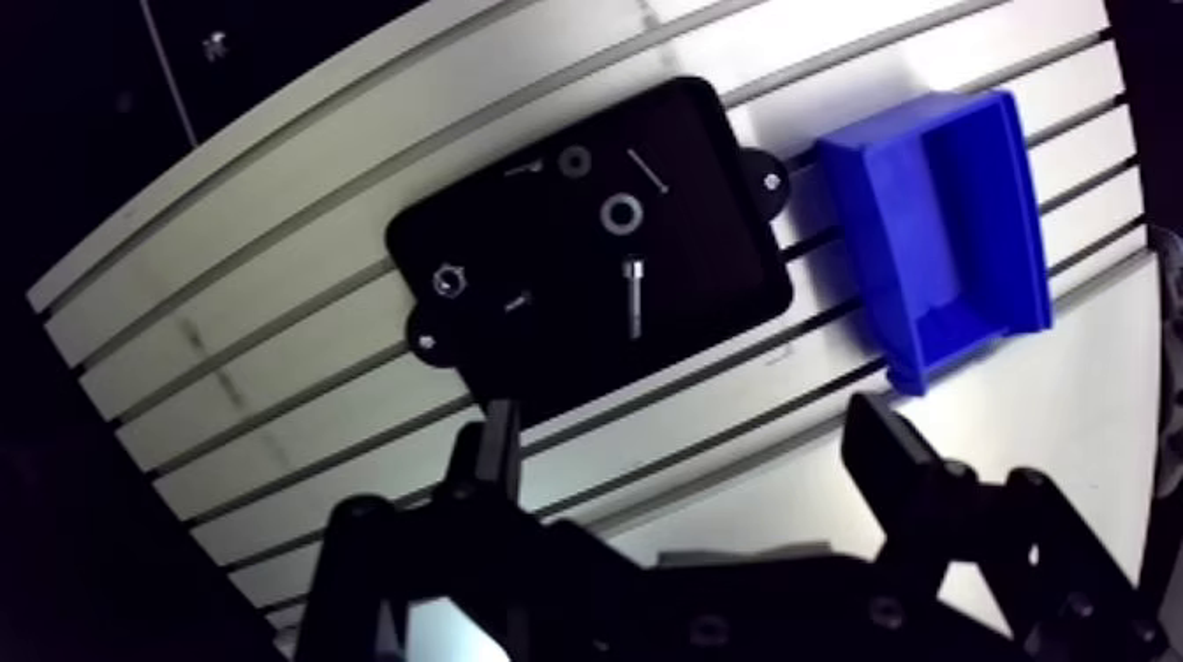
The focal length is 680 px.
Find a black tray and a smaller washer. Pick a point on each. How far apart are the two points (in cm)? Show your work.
Black tray: pixel (705, 264), depth ≈ 38.9 cm
Smaller washer: pixel (574, 164), depth ≈ 36.4 cm
Offset in the image plane ≈ 9.3 cm
Depth offset = 38.9 - 36.4 = 2.5 cm
Distance = sqrt(offset in the image plane^2 + depth offset^2) = sqrt(9.3^2 + 2.5^2) = 9.6 cm
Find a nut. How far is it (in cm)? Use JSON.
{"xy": [451, 282], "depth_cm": 38.4}
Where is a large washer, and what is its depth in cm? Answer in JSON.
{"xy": [618, 213], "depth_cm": 37.6}
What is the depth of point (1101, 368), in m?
0.414
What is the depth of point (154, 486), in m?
0.456
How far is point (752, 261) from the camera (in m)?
0.388
